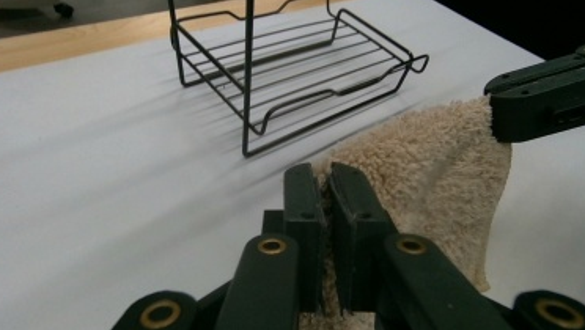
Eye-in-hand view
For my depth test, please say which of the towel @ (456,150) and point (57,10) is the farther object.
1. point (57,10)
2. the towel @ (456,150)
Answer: 1
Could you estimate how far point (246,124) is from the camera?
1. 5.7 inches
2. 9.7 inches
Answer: 2
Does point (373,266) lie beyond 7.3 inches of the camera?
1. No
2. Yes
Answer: 1
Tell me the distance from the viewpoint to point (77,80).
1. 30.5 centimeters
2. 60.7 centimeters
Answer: 1
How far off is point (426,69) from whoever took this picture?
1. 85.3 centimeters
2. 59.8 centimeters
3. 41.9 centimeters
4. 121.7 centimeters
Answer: 3
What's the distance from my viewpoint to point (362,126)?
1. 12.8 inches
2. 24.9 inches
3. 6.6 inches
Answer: 1
